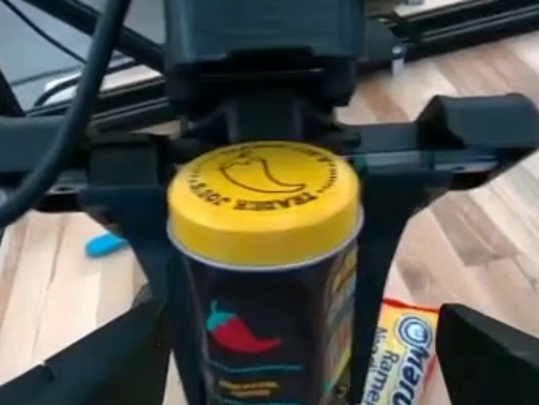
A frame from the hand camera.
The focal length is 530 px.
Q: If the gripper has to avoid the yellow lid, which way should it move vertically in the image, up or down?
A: down
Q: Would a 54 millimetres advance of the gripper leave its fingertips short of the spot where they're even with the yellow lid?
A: no
